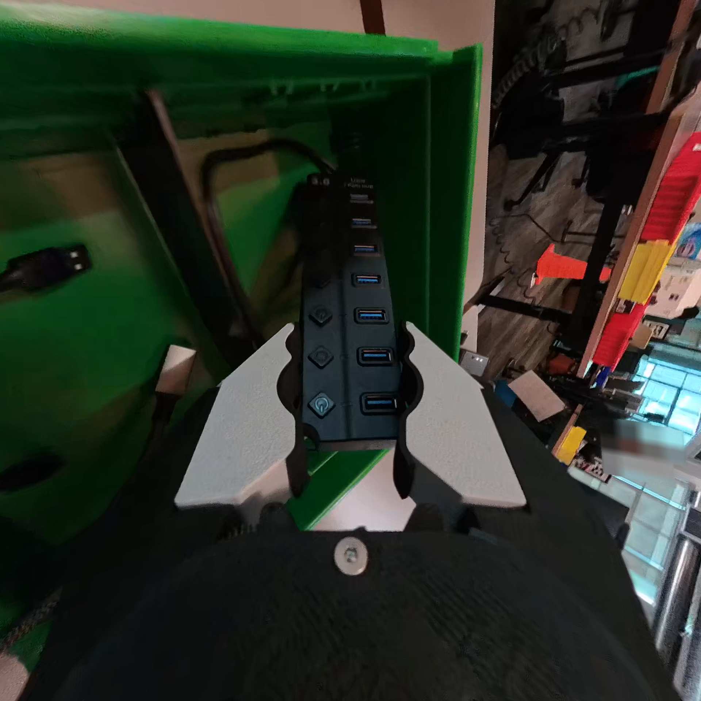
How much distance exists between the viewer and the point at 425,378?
0.10 m

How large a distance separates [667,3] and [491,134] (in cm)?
71.8

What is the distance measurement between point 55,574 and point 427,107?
1.050 ft

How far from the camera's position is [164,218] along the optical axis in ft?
0.46

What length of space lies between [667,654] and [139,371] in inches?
293.41

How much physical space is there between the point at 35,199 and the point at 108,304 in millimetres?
51

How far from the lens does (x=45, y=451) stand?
0.523 feet

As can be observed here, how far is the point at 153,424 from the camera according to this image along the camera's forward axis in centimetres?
17.7

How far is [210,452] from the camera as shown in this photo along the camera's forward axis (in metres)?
0.07

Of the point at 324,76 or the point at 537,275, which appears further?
the point at 537,275

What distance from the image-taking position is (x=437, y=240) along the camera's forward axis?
196 mm

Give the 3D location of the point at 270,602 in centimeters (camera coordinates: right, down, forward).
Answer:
(-1.2, 3.8, 4.4)

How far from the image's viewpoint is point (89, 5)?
0.12 m

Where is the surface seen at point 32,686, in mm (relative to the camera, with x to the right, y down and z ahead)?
(-43, 46, 40)

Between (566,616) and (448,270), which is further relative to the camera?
(448,270)

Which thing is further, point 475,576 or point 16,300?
point 16,300

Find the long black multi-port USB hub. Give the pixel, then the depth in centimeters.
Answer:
(351, 341), 13.8 centimeters

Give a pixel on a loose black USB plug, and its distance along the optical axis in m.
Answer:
(53, 265), 0.126 m

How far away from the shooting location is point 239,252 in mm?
194
